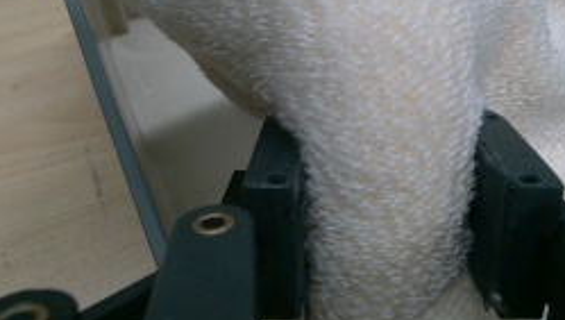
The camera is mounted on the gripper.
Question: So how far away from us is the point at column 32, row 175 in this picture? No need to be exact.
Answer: About 25 cm.

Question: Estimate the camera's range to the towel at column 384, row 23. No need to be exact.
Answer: About 8 cm.

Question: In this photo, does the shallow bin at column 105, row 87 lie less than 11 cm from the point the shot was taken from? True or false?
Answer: False.

